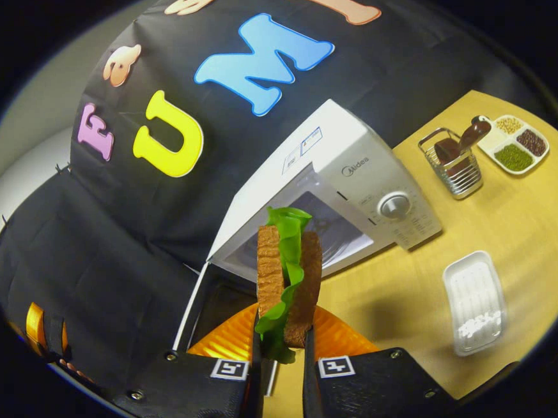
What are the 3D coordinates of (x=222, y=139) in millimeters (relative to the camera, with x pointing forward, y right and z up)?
(557, -168, 236)

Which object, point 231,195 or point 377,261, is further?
point 231,195

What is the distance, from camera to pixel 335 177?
21.7 centimetres

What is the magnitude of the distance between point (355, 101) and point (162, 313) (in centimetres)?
121.3

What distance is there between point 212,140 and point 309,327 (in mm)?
602

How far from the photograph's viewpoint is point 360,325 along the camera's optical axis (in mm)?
298

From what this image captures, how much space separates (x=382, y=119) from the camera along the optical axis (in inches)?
17.77

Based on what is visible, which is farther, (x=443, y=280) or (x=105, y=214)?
(x=105, y=214)

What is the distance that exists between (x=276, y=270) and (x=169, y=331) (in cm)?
106.2

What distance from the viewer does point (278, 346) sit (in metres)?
0.09

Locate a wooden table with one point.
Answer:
[510,221]

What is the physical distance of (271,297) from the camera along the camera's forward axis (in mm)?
101

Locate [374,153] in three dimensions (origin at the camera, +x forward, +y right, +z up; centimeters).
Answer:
(19.2, 10.1, 6.8)

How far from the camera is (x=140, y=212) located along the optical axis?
750 millimetres

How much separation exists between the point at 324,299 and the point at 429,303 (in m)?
0.25

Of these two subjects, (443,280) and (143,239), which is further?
(143,239)

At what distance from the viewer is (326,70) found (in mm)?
400

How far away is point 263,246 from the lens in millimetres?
124
